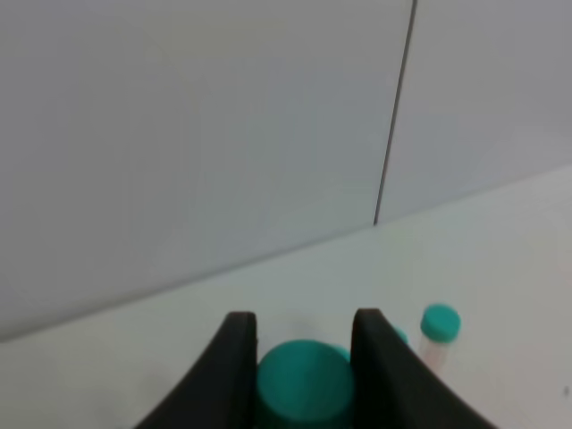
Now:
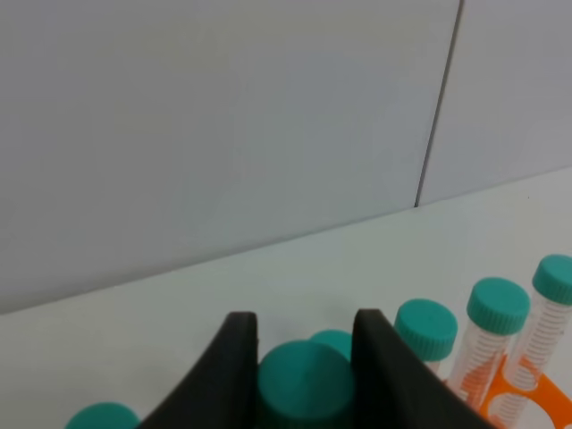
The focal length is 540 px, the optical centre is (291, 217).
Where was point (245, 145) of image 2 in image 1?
[224, 191]
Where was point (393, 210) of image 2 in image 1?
[355, 227]
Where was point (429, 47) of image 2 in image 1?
[377, 103]
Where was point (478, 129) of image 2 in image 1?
[426, 159]
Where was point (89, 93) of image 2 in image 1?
[98, 168]
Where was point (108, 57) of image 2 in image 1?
[111, 141]
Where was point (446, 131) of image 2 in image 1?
[397, 164]
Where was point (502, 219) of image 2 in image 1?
[447, 234]
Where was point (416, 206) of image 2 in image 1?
[374, 223]
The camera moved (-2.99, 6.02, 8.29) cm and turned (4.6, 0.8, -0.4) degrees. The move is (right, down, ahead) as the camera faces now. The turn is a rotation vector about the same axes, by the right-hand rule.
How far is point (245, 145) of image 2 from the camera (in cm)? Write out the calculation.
Match in image 1: (224, 191)
Lens distortion: small
Without the rotation = (224, 191) rotated by (-4.6, -0.8, 0.4) degrees = (216, 234)
Disparity in y = 234 - 145 = 89 px
Pixels from centre = 234 - 217 = 17 px
Depth = (focal length · move down - pixels from centre · move ahead) / disparity = (540 · 6.02 - 17 · 8.29) / 89 = (3250.8 - 140.93) / 89 = 3109.87 / 89 = 34.9 cm
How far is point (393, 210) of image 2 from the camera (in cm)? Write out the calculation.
Match in image 1: (355, 227)
Lens distortion: small
Without the rotation = (355, 227) rotated by (-4.6, -0.8, 0.4) degrees = (347, 271)
Disparity in y = 271 - 210 = 61 px
Pixels from centre = 271 - 217 = 54 px
Depth = (focal length · move down - pixels from centre · move ahead) / disparity = (540 · 6.02 - 54 · 8.29) / 61 = (3250.8 - 447.66) / 61 = 2803.14 / 61 = 46.0 cm
